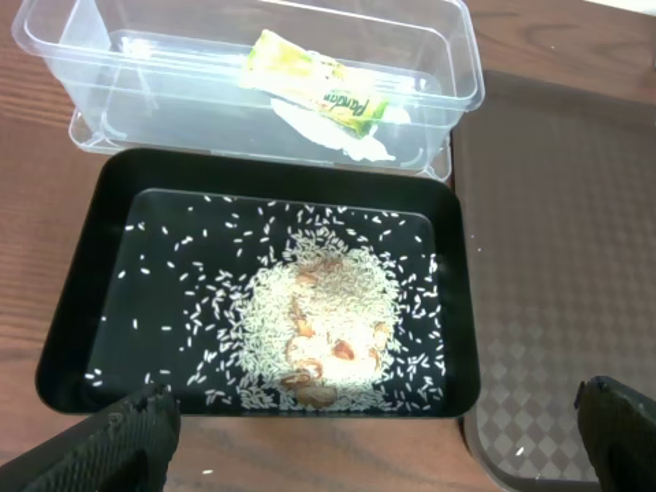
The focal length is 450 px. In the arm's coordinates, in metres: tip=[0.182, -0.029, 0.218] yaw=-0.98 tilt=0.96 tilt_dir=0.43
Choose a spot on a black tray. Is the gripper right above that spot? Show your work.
Black tray: at (84, 328)
Spot straight below the gripper: (295, 454)
Error right in the picture ≈ -0.145 m
Error up in the picture ≈ 0.072 m
Picture right, in the arm's axes = (cos(yaw), sin(yaw)) = (cos(-0.98), sin(-0.98)) = (0.557, -0.830)
Picture up, in the arm's axes = (-sin(yaw), cos(yaw)) = (0.830, 0.557)
Move = error right × picture right + error up × picture up = -0.145 × (0.557, -0.830) + 0.072 × (0.830, 0.557) = (-0.021, 0.160) m
New position = tip + move = (0.182, -0.029) + (-0.021, 0.160) = (0.161, 0.131) m
Distance to move = √((-0.021)² + 0.160²) = 0.161 m
Lined up (within 0.02 m)? 0.161 ≥ 0.02, so no
